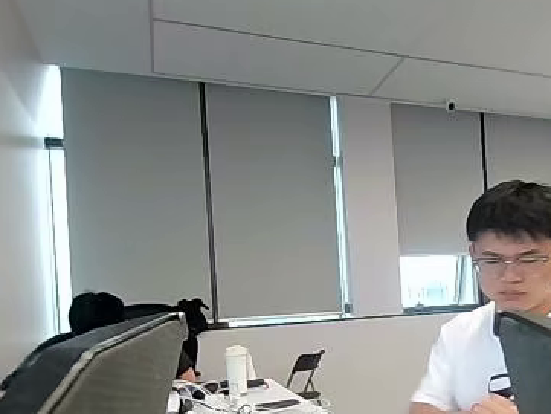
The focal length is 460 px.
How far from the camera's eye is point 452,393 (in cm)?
89.1

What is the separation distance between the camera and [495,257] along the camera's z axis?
2.644ft

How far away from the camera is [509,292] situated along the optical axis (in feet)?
2.625

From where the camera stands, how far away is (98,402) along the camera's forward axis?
70 millimetres

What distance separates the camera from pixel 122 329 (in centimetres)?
8.5

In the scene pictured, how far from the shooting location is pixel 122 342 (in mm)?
78

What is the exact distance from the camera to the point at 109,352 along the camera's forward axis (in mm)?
74

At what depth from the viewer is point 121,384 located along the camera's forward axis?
0.249 ft

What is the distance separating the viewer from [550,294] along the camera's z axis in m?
0.799
